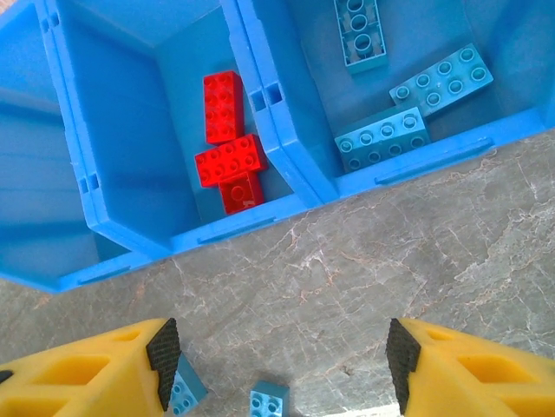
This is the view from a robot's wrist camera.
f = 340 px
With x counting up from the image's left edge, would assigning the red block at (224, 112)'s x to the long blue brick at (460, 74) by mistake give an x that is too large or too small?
too small
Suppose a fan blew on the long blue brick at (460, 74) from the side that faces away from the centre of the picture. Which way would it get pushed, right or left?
left
